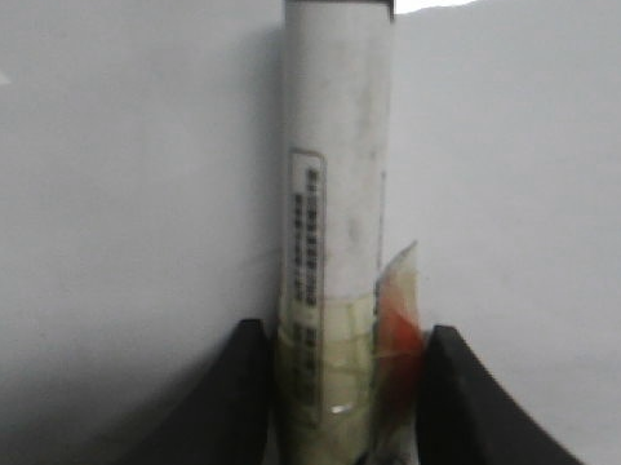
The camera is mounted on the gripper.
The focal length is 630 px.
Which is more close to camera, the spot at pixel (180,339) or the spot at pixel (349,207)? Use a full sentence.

Between the spot at pixel (180,339) and the spot at pixel (349,207), the one that comes first in depth is the spot at pixel (349,207).

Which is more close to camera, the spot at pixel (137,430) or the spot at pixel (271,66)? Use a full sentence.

Between the spot at pixel (137,430) and the spot at pixel (271,66), the one that comes first in depth is the spot at pixel (271,66).

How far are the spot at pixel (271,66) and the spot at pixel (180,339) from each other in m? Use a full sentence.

The 3D distance between the spot at pixel (271,66) and the spot at pixel (180,339) comes to 0.053 m.

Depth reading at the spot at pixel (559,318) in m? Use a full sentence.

From the viewpoint of this photo, the spot at pixel (559,318) is 0.122 m away.

